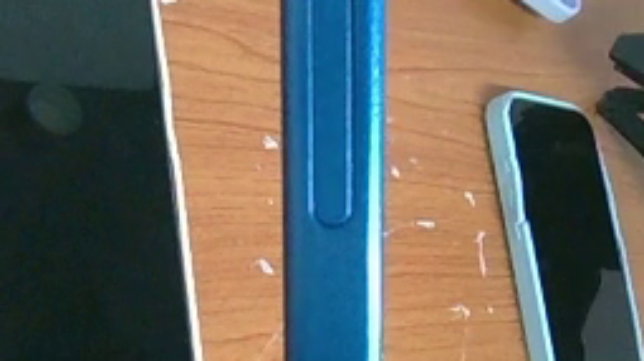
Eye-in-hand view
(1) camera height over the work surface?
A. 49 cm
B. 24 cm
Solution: B
